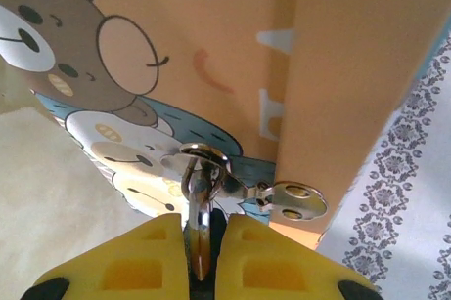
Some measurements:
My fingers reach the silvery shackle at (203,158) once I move 0 mm right, 26 mm up and 4 mm back.
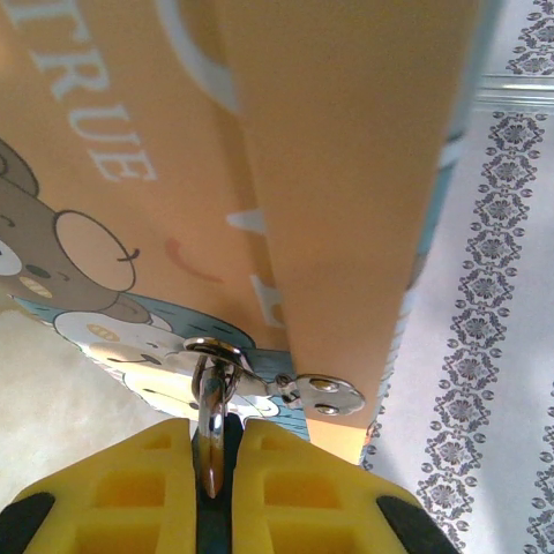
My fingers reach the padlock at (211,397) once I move 1 mm left, 21 mm up and 9 mm back.
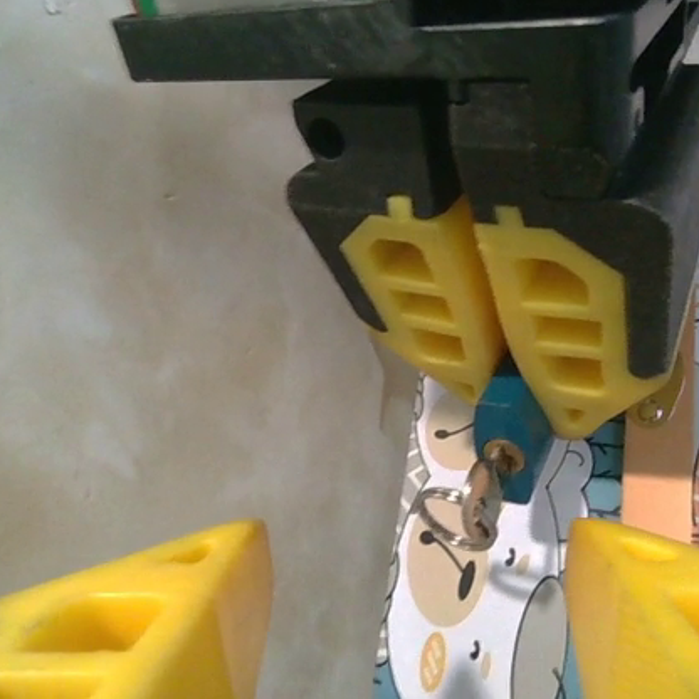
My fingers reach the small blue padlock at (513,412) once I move 17 mm right, 5 mm up and 27 mm forward.
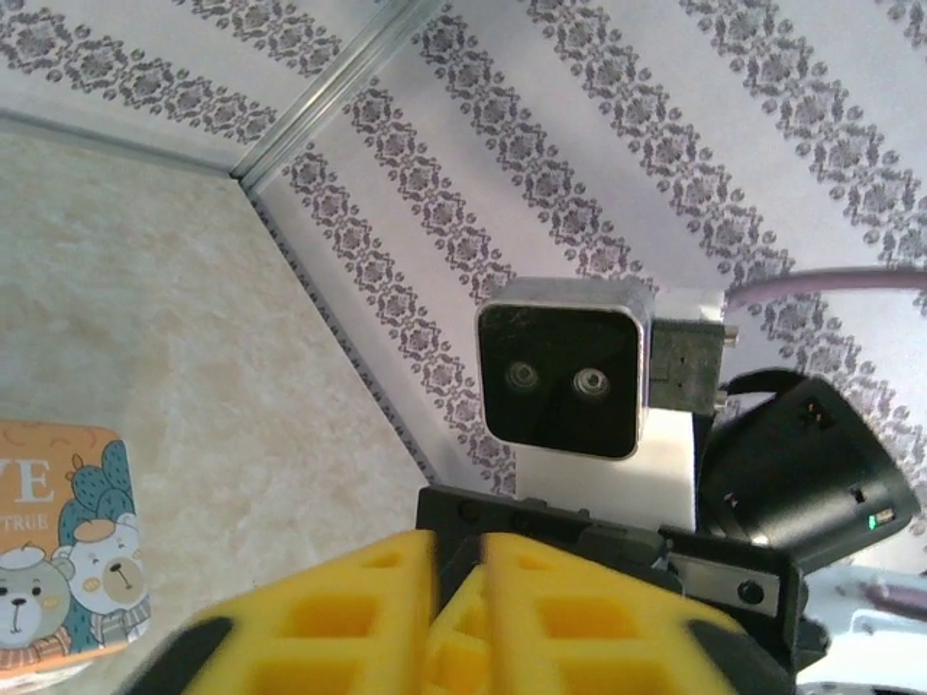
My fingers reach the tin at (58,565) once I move 204 mm left, 153 mm down and 141 mm forward.
